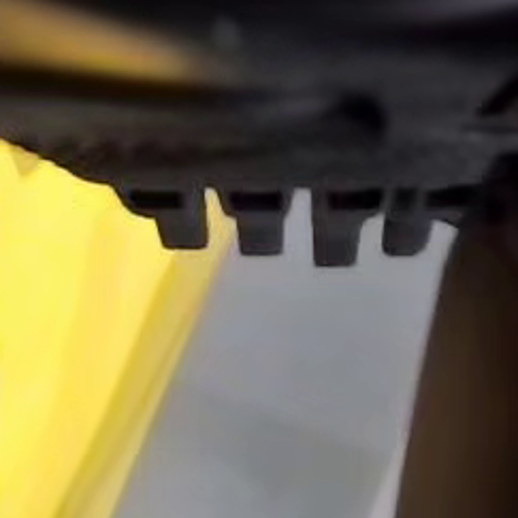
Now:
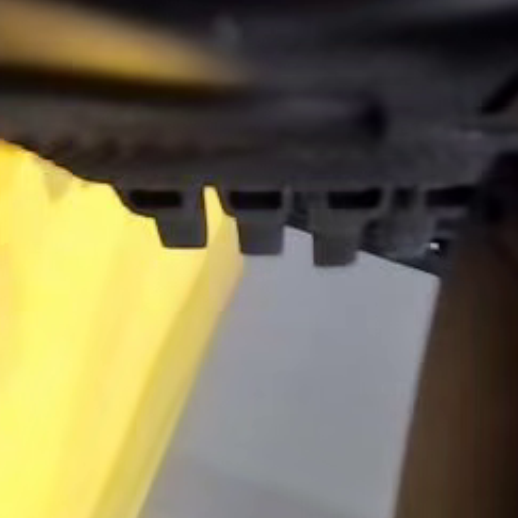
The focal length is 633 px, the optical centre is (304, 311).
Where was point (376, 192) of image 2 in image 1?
on the gripper
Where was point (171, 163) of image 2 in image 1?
on the gripper
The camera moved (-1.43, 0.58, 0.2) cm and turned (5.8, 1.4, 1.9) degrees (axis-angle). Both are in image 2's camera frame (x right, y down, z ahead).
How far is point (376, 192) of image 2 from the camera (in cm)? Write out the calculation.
Same point in image 1: it moves with the camera, so can't triangulate
Estimated depth ≈ 9.5 cm
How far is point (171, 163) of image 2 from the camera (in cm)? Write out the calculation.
Same point in image 1: it moves with the camera, so can't triangulate
Estimated depth ≈ 7.3 cm
